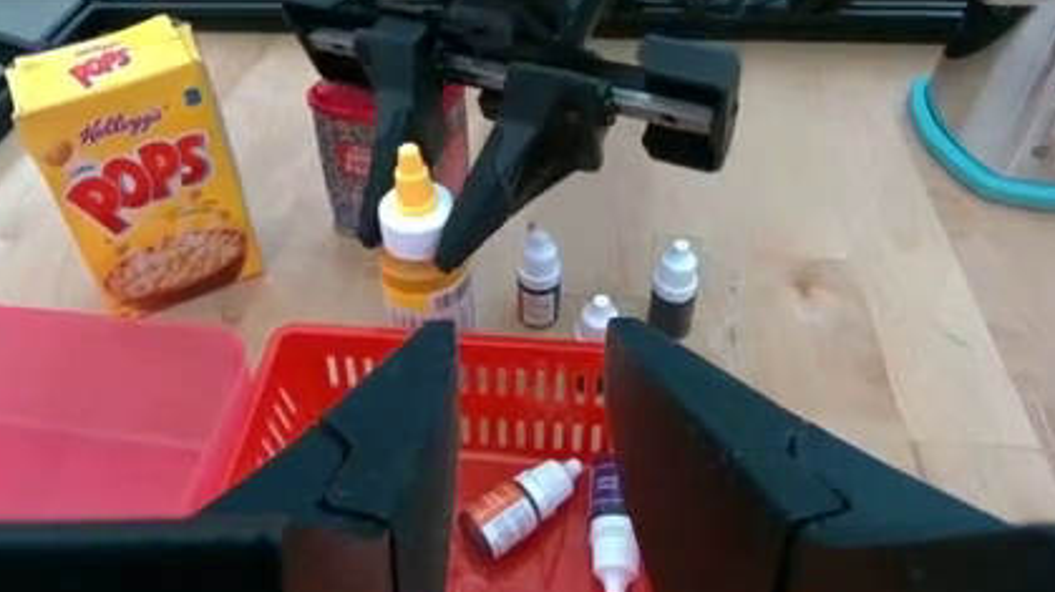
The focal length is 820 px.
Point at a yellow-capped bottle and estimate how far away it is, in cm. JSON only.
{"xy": [424, 293], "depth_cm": 28.7}
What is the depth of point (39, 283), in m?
0.403
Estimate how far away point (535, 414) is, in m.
0.297
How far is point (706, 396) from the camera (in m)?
0.081
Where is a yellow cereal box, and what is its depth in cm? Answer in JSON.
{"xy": [117, 107], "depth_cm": 31.4}
